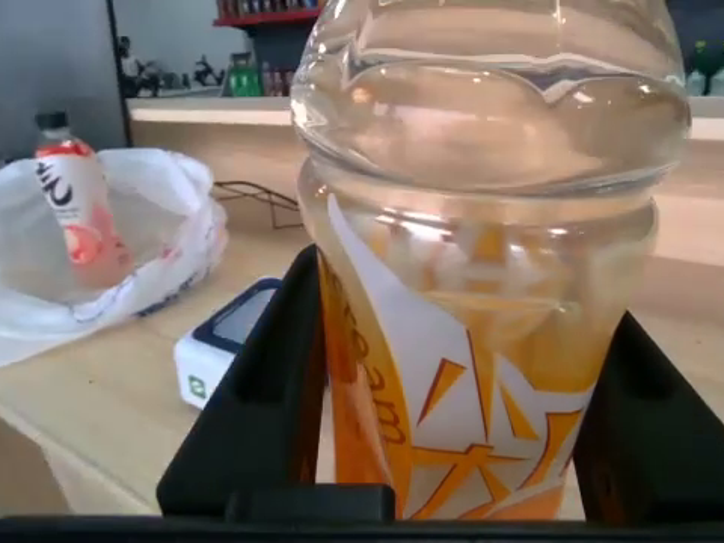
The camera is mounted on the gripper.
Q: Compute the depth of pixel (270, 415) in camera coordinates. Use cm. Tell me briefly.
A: The depth is 7.7 centimeters.
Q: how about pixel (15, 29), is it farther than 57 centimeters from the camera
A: Yes
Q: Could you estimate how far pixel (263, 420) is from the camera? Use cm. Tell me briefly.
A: Its depth is about 7.6 centimeters.
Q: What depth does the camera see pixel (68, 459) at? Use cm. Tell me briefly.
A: I'd say 38.6 centimeters.
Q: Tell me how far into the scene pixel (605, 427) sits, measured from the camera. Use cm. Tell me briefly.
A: It's about 7.9 centimeters away.
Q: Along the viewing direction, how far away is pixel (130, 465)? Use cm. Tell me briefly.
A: Depth: 36.5 centimeters.
